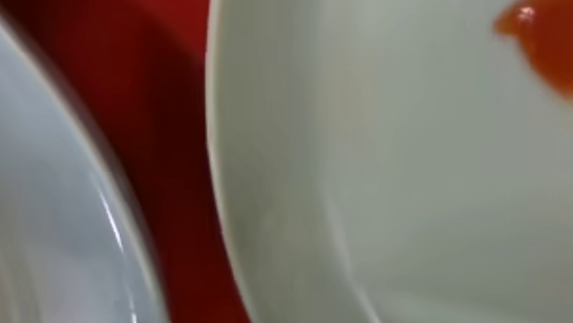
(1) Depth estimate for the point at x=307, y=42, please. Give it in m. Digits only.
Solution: 0.089
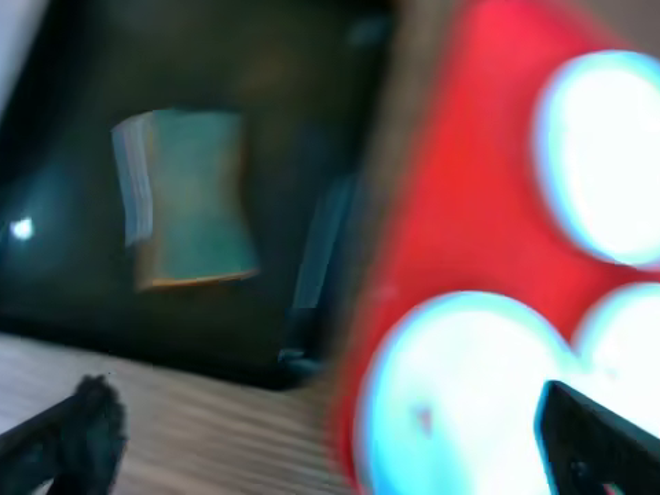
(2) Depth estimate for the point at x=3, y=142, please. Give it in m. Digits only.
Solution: 0.235
